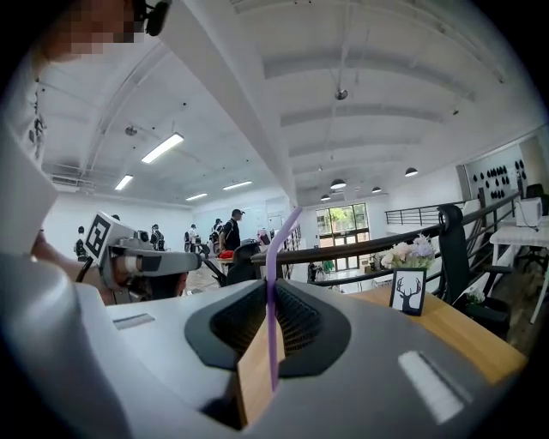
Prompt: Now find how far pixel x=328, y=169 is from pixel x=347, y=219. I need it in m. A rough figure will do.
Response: roughly 3.6 m

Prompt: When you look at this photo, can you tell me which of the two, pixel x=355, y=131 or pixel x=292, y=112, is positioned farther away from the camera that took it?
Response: pixel x=355, y=131

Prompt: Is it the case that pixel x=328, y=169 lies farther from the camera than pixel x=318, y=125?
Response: yes

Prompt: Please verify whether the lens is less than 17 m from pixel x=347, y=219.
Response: yes

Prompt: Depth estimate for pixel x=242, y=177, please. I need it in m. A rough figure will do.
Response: roughly 5.9 m

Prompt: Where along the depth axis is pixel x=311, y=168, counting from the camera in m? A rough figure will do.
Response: roughly 5.5 m

